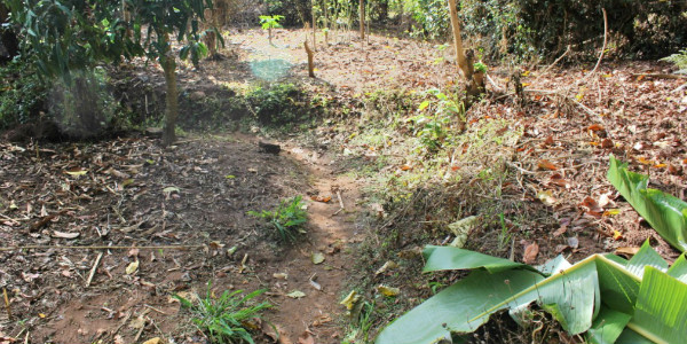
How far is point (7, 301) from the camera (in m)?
2.469
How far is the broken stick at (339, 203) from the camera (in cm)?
409.8
